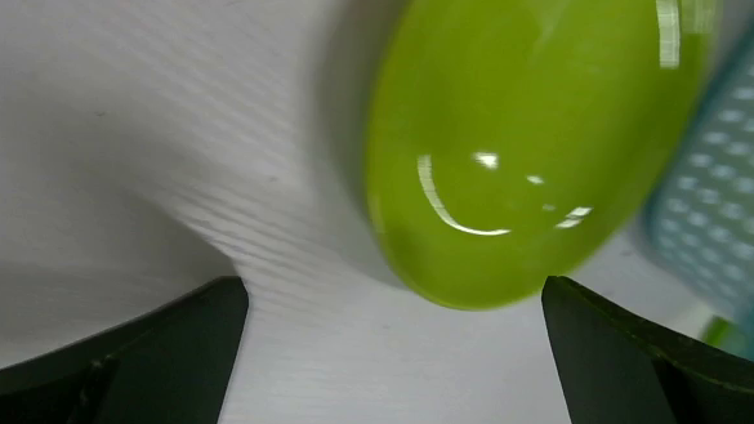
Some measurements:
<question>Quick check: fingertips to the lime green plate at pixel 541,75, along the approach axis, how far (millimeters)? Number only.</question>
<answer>61</answer>
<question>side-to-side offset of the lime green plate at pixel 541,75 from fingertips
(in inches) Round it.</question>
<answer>right: 2</answer>
